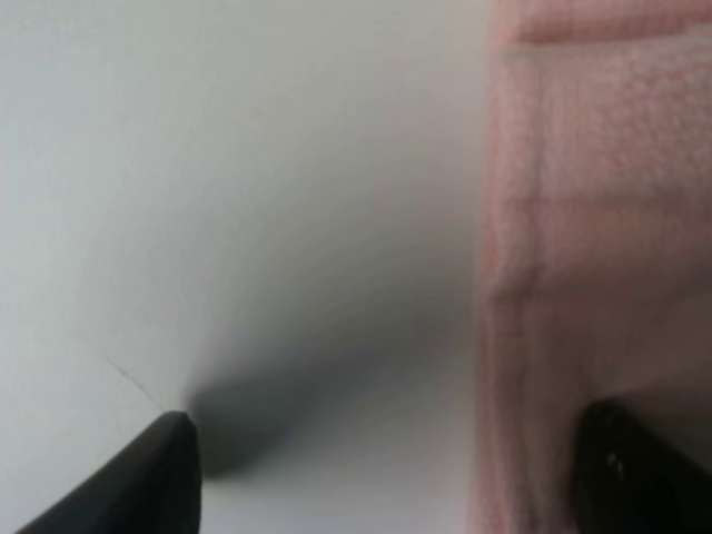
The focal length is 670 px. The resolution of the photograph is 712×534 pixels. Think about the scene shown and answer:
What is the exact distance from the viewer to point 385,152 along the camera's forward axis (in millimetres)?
112

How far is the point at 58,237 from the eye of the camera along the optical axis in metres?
0.122

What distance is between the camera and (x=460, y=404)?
0.129m

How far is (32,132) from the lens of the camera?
116 millimetres

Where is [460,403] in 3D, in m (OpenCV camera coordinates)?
(0.020, 0.026, 0.128)

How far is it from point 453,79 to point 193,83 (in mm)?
43

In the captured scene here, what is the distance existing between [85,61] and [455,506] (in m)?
0.106

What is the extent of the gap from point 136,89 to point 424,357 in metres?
0.069

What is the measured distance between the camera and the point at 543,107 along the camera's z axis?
112 millimetres

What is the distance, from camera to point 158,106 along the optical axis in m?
0.114

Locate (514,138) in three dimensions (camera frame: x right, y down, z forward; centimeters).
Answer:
(2.7, -2.1, 11.3)

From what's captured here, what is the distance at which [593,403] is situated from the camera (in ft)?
0.412

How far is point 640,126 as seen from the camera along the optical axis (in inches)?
4.35

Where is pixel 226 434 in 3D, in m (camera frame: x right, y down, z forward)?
(-0.025, 0.033, 0.133)

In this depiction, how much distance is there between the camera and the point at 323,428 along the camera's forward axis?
13.2cm

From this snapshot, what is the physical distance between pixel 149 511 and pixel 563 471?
74 millimetres

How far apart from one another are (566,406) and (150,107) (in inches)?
3.57

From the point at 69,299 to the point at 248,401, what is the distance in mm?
38
